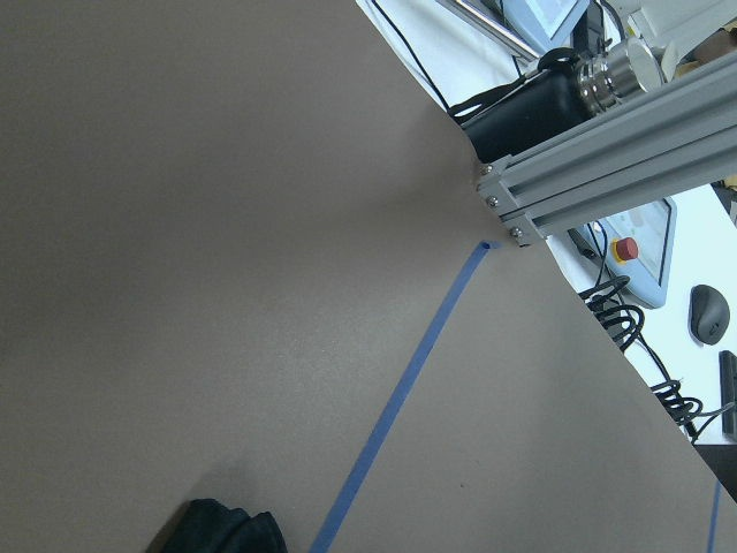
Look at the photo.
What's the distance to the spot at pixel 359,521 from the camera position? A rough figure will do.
Roughly 29 centimeters
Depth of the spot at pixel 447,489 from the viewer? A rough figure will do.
Roughly 33 centimeters
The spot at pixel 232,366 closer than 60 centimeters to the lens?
Yes
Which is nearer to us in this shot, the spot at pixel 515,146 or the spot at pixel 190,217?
The spot at pixel 190,217
